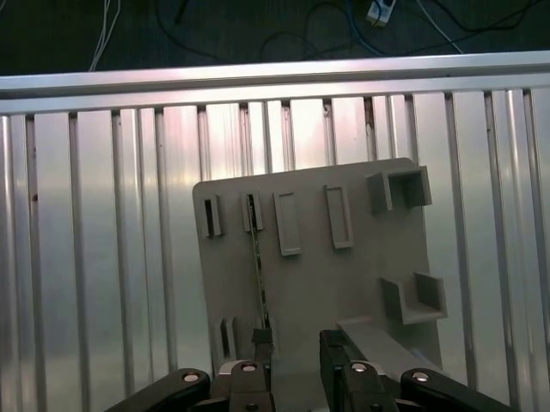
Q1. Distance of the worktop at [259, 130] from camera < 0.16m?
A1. Nope.

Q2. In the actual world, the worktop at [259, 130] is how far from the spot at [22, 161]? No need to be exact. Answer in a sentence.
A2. I'd say 0.22m.

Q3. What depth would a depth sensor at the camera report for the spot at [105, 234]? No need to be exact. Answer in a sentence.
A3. The spot at [105, 234] sits about 0.31m away.

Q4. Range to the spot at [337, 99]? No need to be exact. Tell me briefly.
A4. Looks like 0.32m.

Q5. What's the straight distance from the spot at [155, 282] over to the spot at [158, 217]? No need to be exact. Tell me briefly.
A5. Straight line: 0.06m.

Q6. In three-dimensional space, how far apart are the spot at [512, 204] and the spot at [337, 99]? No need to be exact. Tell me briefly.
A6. Around 0.20m.

